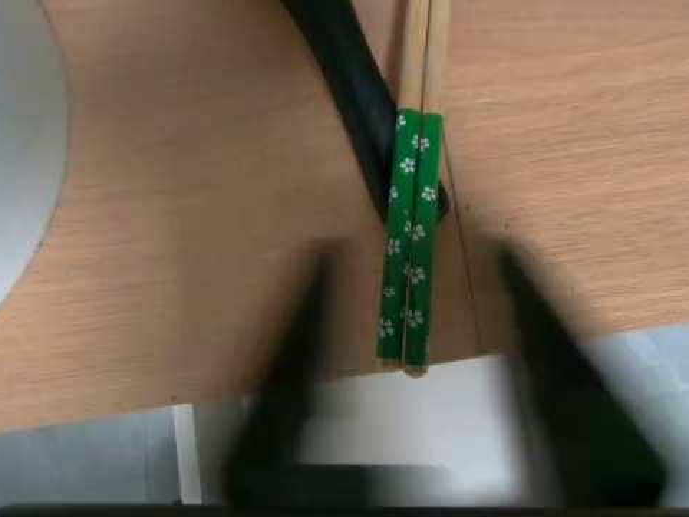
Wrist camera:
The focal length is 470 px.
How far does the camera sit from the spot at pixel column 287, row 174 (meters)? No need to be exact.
0.16 m
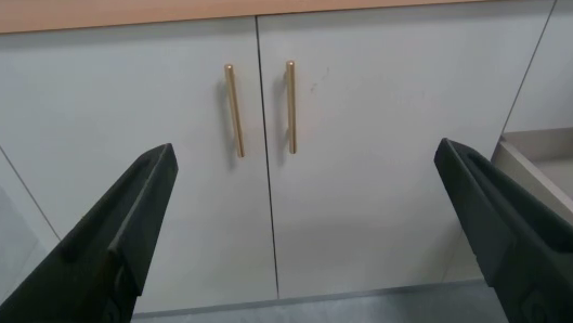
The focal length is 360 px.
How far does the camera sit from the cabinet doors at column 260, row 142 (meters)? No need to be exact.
0.54 m
